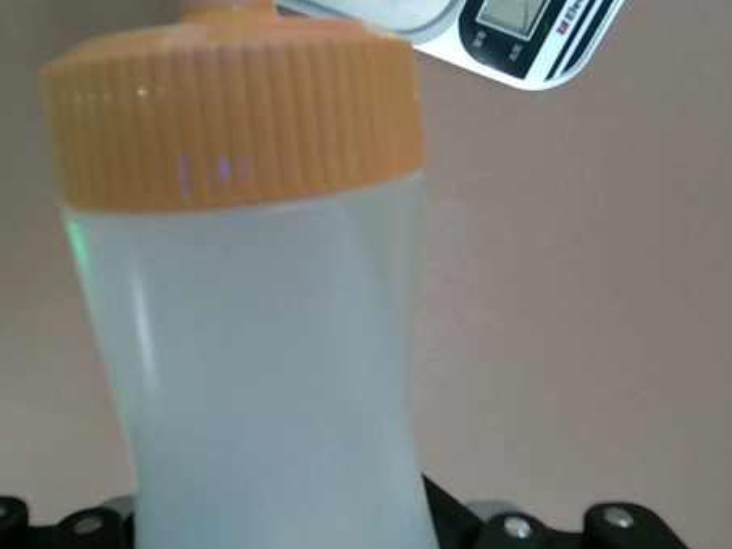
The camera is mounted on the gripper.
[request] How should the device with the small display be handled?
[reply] Gently, keeping it level and dry
[request] How far is the whitish bottle at (257,378) from where the picture was taken? (Unit: cm) Round it.
[reply] Approximately 9 centimeters.
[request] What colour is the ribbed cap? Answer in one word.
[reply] Orange
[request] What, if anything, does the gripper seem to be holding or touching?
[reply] Possibly the squeeze bottle
